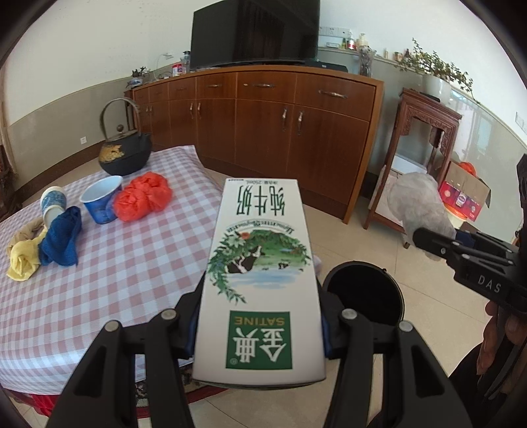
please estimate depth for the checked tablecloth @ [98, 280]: approximately 18 cm
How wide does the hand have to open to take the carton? approximately 5 cm
